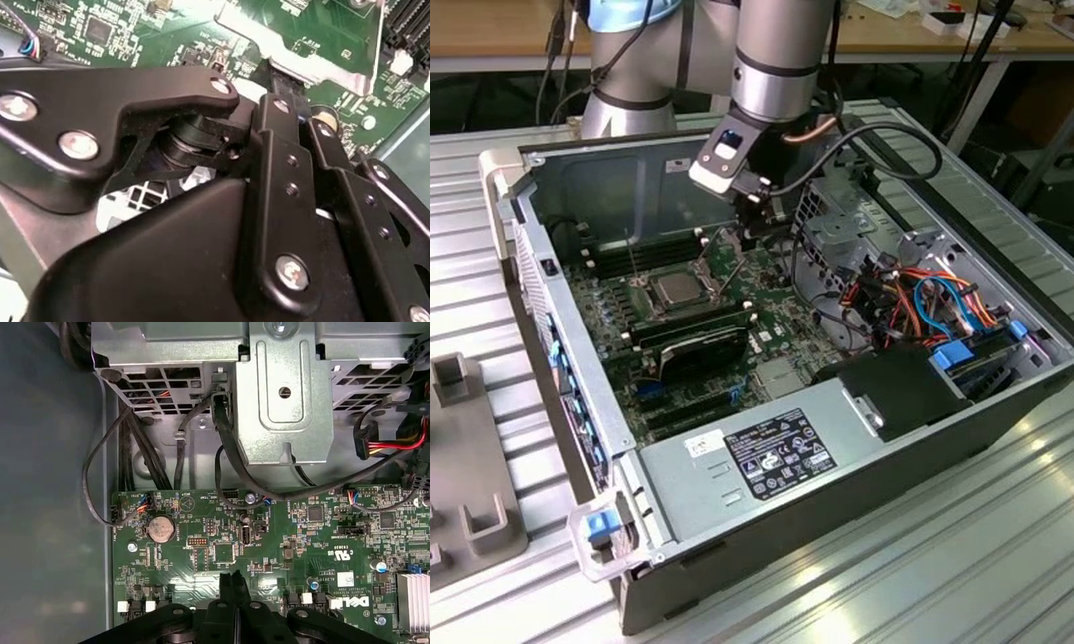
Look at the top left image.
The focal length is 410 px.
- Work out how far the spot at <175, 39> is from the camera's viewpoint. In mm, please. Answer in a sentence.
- The spot at <175, 39> sits about 197mm away.
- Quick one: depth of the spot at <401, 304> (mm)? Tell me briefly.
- Estimated at 72mm.
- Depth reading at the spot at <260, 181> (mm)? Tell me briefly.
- About 89mm from the camera.
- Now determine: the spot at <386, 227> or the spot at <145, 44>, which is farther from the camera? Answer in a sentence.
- The farther one is the spot at <145, 44>.
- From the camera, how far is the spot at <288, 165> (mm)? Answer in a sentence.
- I'd estimate 97mm.
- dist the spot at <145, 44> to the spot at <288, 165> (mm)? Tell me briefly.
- Roughly 130mm.
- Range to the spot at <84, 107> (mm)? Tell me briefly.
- About 84mm.
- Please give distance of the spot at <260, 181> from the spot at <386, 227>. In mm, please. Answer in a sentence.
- I get 33mm.
